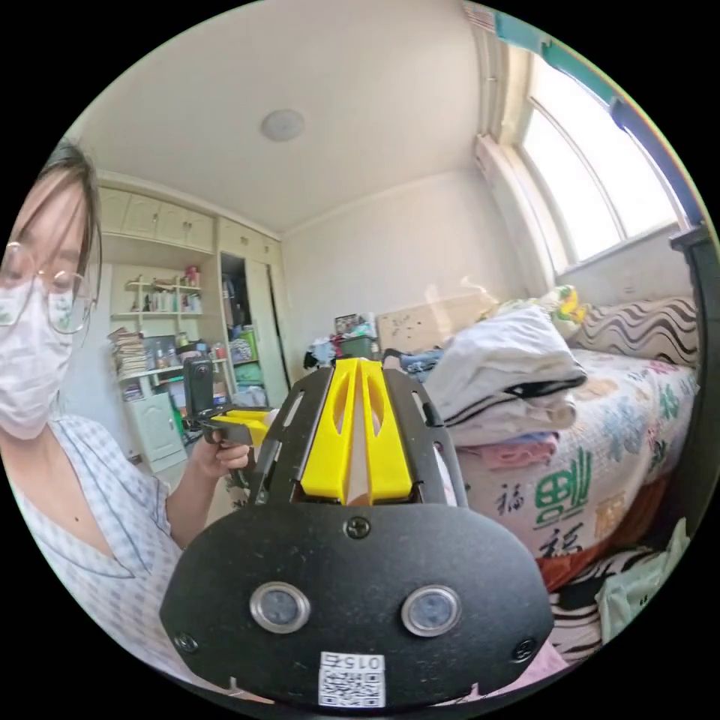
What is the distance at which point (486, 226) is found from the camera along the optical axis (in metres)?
2.387

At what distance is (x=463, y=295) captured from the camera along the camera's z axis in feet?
9.028

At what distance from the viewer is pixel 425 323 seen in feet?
9.794

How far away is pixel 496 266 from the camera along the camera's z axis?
2.478 m

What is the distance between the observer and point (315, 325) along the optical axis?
3.759 metres

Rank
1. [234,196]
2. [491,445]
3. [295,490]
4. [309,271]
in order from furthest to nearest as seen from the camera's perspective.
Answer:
[309,271]
[234,196]
[491,445]
[295,490]

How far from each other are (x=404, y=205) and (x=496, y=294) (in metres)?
1.987

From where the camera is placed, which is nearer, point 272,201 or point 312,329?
point 272,201

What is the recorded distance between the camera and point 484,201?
2.288m

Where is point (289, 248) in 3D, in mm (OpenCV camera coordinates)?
(-1442, -2297, 3671)

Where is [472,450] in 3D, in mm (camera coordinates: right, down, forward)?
(250, 193, 420)

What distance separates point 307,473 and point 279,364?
12.265 ft

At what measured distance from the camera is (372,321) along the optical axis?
10.816ft

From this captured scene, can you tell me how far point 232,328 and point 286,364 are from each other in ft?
3.863

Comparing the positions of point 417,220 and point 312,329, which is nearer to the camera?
point 417,220

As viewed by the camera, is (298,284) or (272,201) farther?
(298,284)

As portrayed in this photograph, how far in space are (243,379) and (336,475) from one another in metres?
3.350

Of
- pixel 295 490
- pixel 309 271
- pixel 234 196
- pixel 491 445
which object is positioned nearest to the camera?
pixel 295 490

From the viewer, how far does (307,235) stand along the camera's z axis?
11.419 feet

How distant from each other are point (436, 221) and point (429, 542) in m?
3.605

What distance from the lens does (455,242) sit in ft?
8.642

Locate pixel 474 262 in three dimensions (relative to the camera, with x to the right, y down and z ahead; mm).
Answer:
(1620, -1485, 2596)

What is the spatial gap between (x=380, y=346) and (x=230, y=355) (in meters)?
2.231
